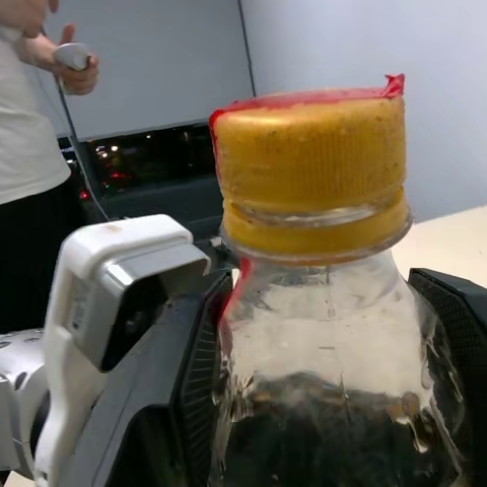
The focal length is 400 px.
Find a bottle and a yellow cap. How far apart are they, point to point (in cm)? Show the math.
Bottle: at (296, 171), depth ≈ 6.0 cm
Yellow cap: at (317, 152), depth ≈ 5.9 cm
Difference across the image ≈ 0.4 cm
Depth difference = 6.0 - 5.9 = 0.1 cm
Straight-line distance = √(difference across the image² + depth difference²) = √(0.4² + 0.1²) = 0.4 cm
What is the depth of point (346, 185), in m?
0.061
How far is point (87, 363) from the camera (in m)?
0.138
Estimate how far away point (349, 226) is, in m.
0.064
